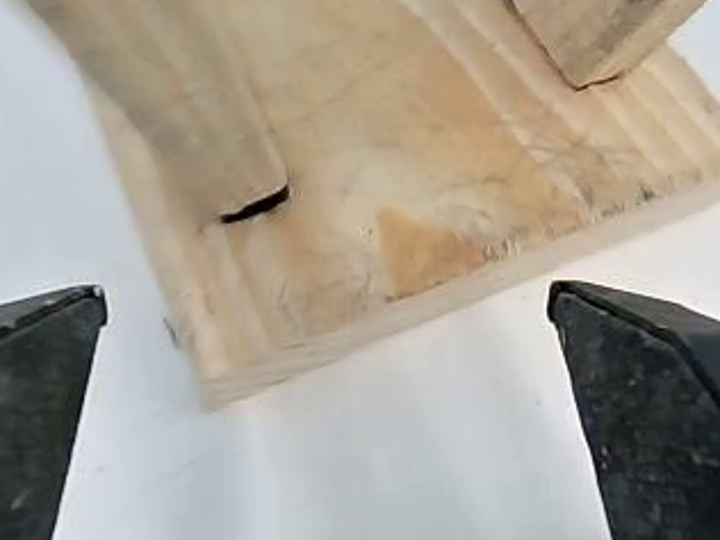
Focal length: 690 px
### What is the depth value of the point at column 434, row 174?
5.8 inches

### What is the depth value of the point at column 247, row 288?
5.5 inches

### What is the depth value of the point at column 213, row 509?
5.6 inches

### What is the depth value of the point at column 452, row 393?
5.9 inches

